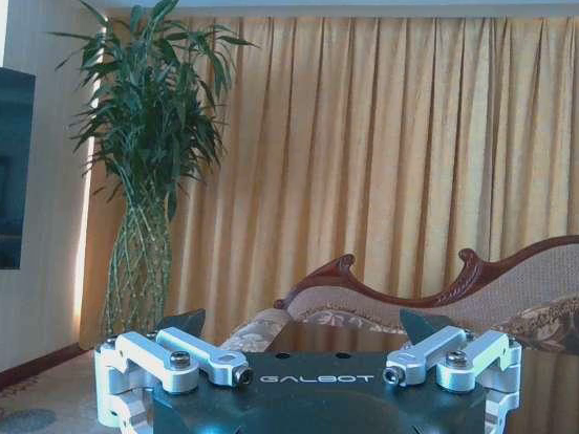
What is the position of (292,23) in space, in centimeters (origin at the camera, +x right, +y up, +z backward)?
(1.7, 124.6, -266.3)

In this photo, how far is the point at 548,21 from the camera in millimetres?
2453

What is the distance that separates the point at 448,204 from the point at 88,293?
7.857 ft

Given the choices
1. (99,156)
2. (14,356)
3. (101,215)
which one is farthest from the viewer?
(101,215)

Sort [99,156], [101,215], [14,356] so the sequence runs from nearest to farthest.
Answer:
[99,156] → [14,356] → [101,215]

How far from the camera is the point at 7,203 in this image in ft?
6.289

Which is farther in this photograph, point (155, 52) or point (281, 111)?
point (281, 111)

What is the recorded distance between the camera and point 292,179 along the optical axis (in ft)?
8.613

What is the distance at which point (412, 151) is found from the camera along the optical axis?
8.224 feet

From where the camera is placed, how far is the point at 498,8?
237.2 cm

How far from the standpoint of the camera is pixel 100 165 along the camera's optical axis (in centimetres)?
267.2

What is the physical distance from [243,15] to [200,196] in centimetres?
121.3

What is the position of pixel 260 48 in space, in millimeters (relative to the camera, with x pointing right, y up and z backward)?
(-185, 1082, -2655)

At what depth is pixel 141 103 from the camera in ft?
6.276

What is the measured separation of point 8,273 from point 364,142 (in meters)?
2.142

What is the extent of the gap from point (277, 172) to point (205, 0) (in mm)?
1104

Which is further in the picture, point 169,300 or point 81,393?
point 169,300

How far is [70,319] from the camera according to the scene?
270.6cm

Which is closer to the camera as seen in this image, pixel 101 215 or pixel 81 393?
pixel 81 393

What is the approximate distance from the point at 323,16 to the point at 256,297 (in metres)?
1.828

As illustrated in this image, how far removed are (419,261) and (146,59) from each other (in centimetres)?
187.9

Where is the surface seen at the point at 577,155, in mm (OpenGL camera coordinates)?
(1662, 354, -2394)

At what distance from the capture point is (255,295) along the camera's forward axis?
2.649 m
